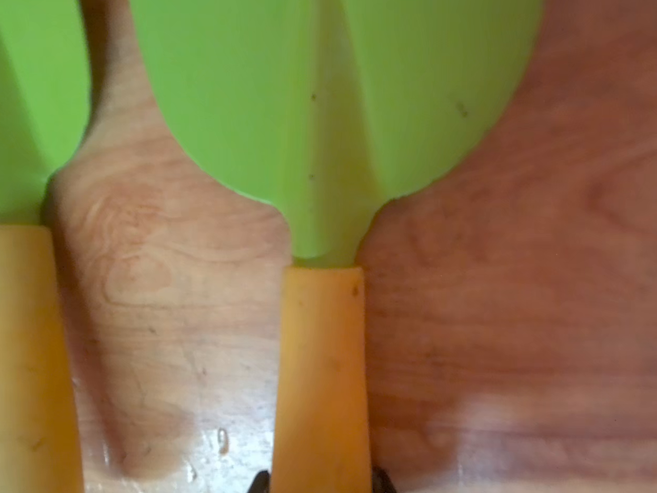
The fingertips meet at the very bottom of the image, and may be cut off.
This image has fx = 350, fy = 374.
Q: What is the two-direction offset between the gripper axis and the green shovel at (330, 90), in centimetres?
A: 0.1 centimetres right / 8.9 centimetres up
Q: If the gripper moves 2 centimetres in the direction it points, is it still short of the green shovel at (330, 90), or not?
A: no
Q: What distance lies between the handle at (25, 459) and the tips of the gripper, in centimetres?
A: approximately 7.8 centimetres
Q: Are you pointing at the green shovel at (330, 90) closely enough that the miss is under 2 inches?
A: no
